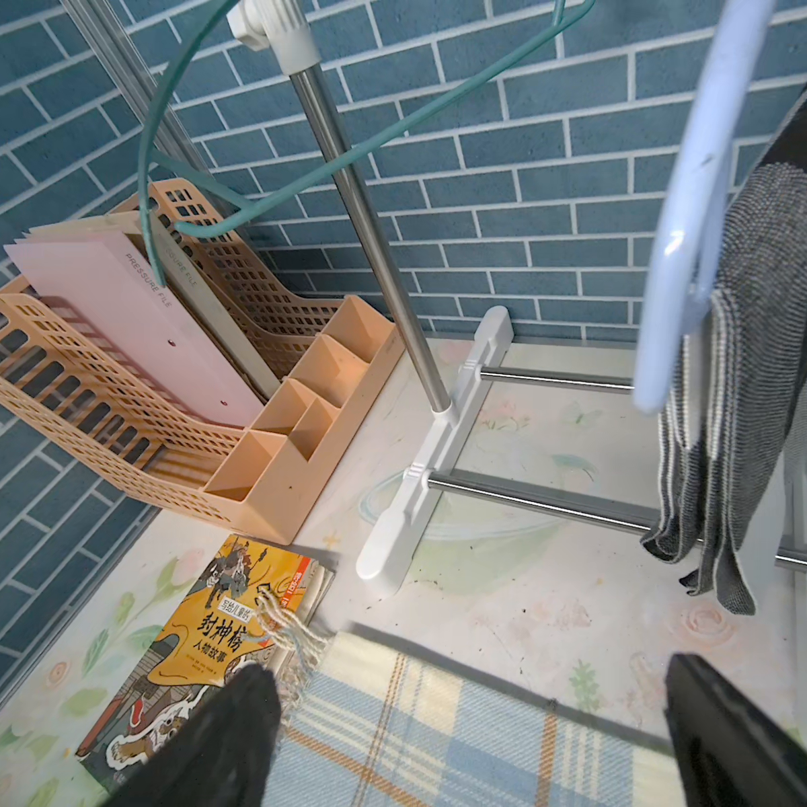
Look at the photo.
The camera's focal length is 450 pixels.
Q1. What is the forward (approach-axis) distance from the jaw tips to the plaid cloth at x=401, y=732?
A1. That'd be 15.9 cm.

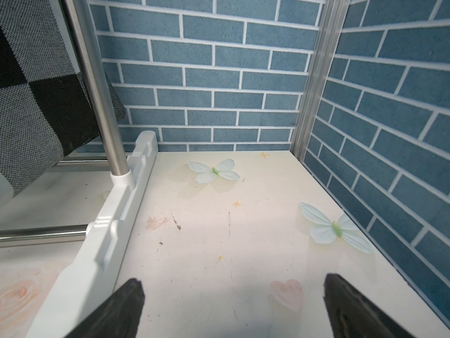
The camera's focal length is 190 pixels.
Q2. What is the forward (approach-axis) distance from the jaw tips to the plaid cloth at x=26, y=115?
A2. That'd be 13.9 cm.

